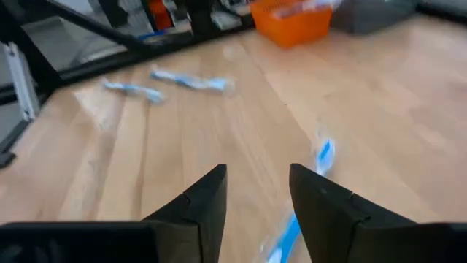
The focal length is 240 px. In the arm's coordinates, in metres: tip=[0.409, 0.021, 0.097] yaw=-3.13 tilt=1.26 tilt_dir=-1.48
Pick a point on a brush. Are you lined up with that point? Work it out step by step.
Brush: pixel (290, 232)
Where the gripper would land, going straight down: (282, 262)
Gap right in the picture ≈ 0.009 m
Gap up in the picture ≈ 0.020 m
Picture right, in the arm's axes = (cos(yaw), sin(yaw)) = (cos(-3.13), sin(-3.13)) = (-1.000, -0.012)
Picture up, in the arm's axes = (-sin(yaw), cos(yaw)) = (0.012, -1.000)
Move = gap right × picture right + gap up × picture up = 0.009 × (-1.000, -0.012) + 0.020 × (0.012, -1.000) = (-0.009, -0.020) m
Target = tip + move = (0.409, 0.021) + (-0.009, -0.020) = (0.400, 0.001) m
Length of the move = √((-0.009)² + (-0.020)²) = 0.022 m
Lined up (within 0.02 m)? 0.022 ≥ 0.02, so no
